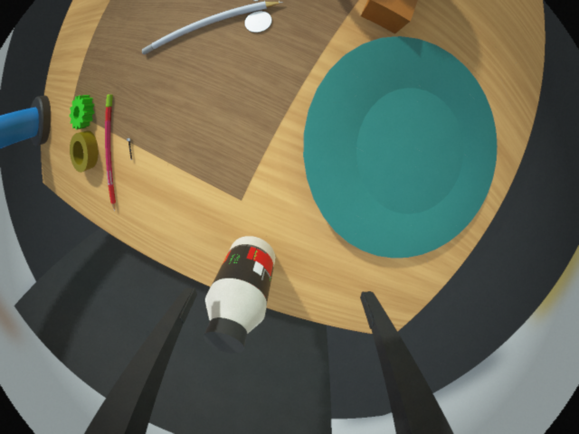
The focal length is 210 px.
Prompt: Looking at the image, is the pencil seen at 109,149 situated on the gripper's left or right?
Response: Left.

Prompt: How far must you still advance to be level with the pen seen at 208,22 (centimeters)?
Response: 8.8 centimeters.

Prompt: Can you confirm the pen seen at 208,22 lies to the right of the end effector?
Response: No.

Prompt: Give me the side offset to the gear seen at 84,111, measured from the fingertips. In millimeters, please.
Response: Left 237 millimeters.

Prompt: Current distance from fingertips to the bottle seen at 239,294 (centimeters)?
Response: 3.8 centimeters.

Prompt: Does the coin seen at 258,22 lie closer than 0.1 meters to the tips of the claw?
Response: No.

